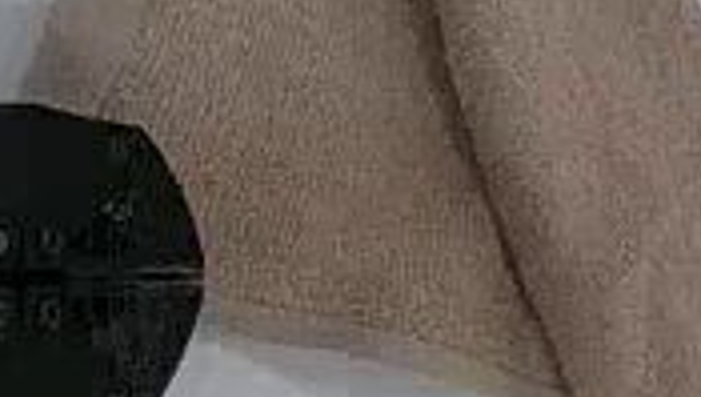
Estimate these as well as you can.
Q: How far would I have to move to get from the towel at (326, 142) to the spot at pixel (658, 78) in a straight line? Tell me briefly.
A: The towel at (326, 142) and the spot at pixel (658, 78) are 10.6 cm apart.
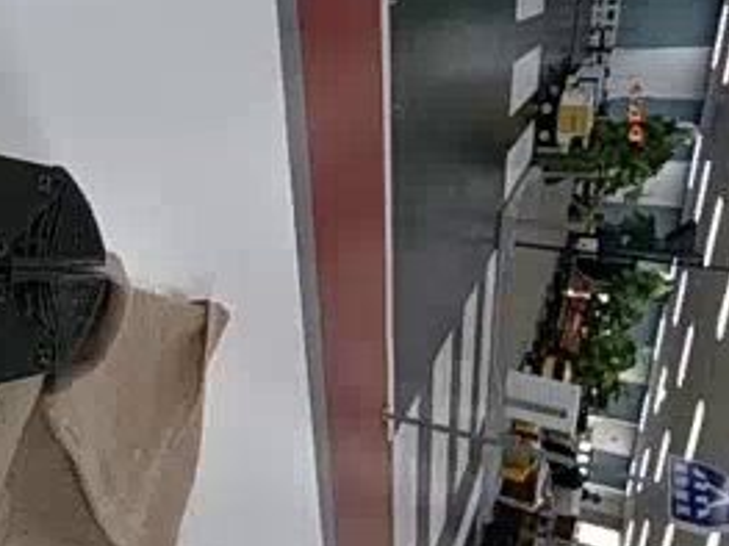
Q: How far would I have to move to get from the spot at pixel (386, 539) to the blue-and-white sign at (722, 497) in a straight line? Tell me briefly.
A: The spot at pixel (386, 539) and the blue-and-white sign at (722, 497) are 210.1 cm apart.
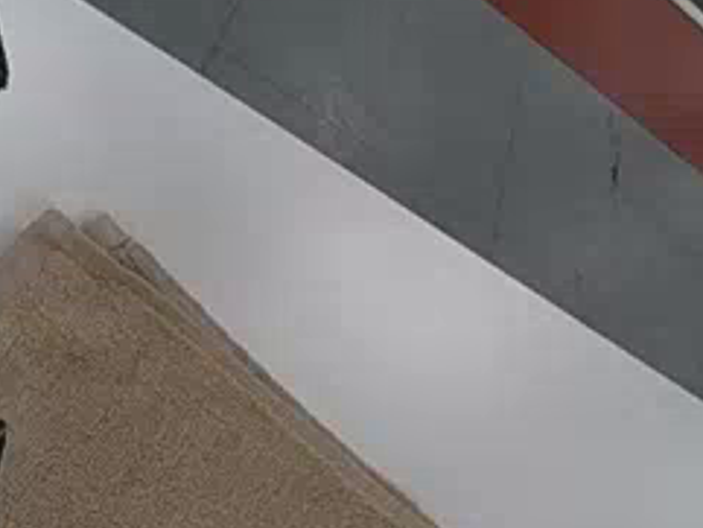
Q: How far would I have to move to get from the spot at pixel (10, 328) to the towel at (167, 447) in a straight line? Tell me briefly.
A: The spot at pixel (10, 328) and the towel at (167, 447) are 8.0 cm apart.
